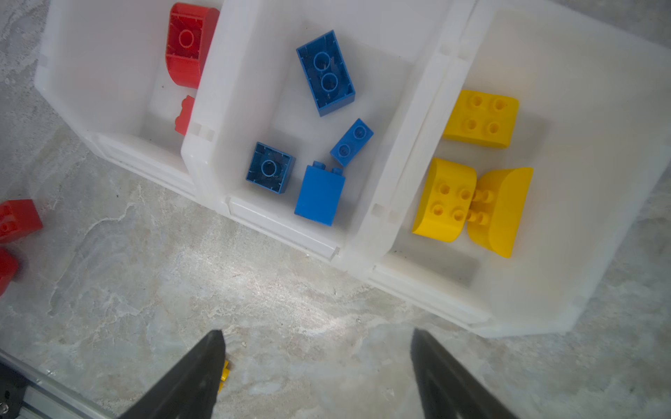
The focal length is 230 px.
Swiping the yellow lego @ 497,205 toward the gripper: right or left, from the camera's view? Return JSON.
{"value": "left"}
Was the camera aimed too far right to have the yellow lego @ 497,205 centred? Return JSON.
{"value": "no"}
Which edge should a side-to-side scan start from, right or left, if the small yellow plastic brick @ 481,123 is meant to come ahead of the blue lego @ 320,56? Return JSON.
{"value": "right"}
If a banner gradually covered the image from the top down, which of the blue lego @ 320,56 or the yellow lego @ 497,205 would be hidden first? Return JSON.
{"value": "the blue lego"}
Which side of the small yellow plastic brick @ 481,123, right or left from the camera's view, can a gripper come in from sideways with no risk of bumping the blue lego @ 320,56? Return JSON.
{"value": "right"}
